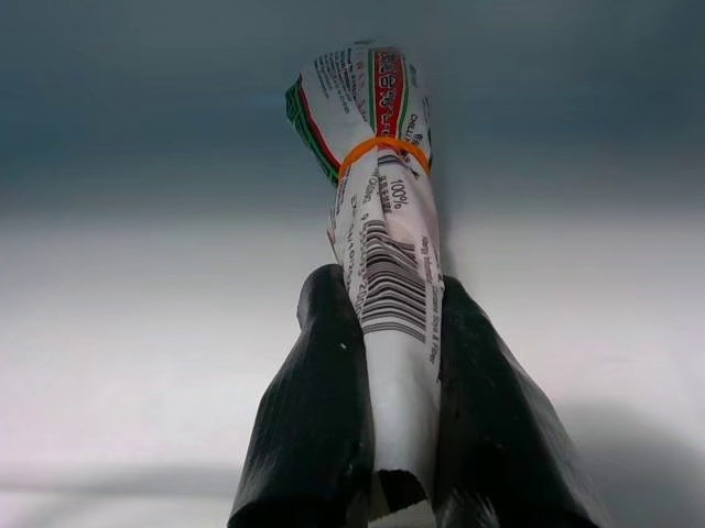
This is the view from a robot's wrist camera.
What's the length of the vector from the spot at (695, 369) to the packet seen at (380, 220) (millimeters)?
88 millimeters
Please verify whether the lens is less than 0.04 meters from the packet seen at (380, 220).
No
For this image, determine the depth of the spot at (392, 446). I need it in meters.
0.061 meters
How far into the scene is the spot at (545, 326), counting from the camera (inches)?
4.5 inches
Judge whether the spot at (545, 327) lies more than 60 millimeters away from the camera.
Yes
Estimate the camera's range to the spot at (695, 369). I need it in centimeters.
10.8 centimeters
